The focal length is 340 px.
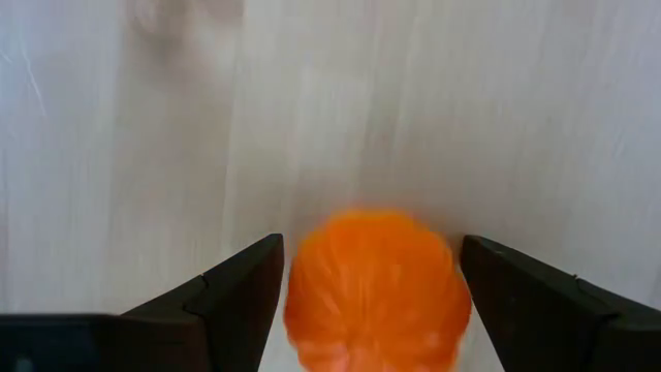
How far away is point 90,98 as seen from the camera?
4.58 inches

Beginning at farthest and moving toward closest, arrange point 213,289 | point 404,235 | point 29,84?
point 29,84, point 404,235, point 213,289

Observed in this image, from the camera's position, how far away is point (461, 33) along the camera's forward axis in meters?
0.096

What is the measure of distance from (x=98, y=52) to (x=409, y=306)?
0.424ft

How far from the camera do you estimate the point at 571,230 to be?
9.9cm

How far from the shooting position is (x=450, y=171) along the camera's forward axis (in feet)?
0.334

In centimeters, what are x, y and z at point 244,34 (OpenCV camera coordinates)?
(-2.8, -4.9, 10.5)

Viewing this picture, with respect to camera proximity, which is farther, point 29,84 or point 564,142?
point 29,84

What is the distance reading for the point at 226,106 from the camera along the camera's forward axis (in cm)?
11.0

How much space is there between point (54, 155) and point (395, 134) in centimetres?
12.3

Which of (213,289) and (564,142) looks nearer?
(213,289)

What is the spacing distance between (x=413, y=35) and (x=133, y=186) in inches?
4.21

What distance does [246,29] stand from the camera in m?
0.105

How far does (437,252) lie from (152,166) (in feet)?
0.323

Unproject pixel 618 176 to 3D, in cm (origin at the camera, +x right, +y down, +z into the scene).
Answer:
(8.2, -0.4, 9.5)

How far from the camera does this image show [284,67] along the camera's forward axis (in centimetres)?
10.5

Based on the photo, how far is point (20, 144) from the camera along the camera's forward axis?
0.404ft

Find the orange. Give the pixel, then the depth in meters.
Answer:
(374, 289), 0.086 meters
